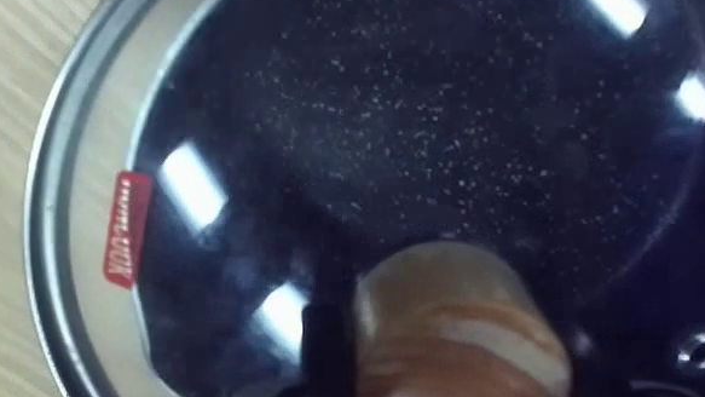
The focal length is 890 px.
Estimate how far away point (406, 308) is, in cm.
14.4
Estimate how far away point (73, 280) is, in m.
0.183
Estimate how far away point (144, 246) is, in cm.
18.3
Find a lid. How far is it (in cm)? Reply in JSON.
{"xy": [457, 39], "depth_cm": 17.3}
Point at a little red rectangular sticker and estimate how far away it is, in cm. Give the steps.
Pixel: (134, 184)
Edge pixels: (117, 284), (136, 172)
Apparent size = sqrt((136 - 117)^2 + (284 - 172)^2) = 114 px
Physical size ≈ 2.4 cm
Distance = focal length * physical size / apparent size = 890 * 2.4 / 114 = 18.7 cm
